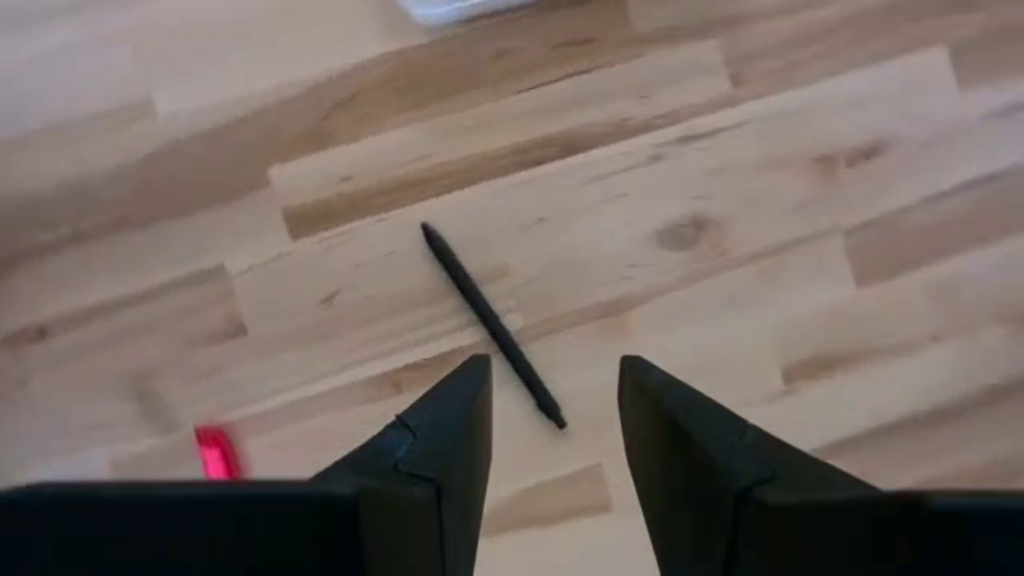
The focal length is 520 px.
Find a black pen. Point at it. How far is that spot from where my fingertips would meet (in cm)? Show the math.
Where the fingertips would meet: pixel (563, 383), depth ≈ 11.0 cm
Black pen: pixel (442, 250), depth ≈ 30.4 cm
Ahead = object depth − fingertip depth = 30.4 − 11.0 = 19.4 cm
Right of the fingertips ≈ -5.3 cm
Down from the fingertips ≈ -4.4 cm
Distance = √(ahead² + right² + down²) = √(19.4² + (-5.3)² + (-4.4)²) = 20.6 cm
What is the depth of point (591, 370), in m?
0.318
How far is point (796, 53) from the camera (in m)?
0.326
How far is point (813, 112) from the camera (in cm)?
32.8
